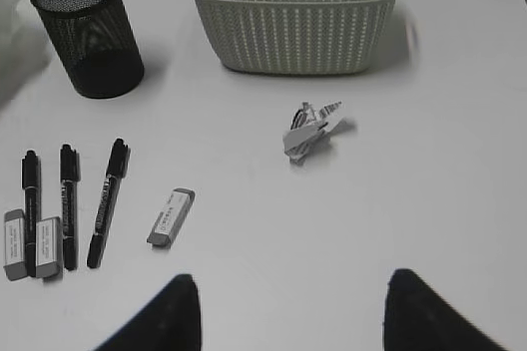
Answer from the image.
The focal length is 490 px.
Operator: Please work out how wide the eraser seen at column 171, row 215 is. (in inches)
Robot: Around 0.8 in, I'd say.
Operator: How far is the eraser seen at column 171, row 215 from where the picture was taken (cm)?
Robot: Around 40.0 cm.
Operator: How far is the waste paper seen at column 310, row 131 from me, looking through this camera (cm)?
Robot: Around 43.3 cm.
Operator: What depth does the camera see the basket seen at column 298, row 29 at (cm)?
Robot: Estimated at 46.7 cm.
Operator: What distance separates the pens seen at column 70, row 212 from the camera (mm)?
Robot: 411 mm from the camera.
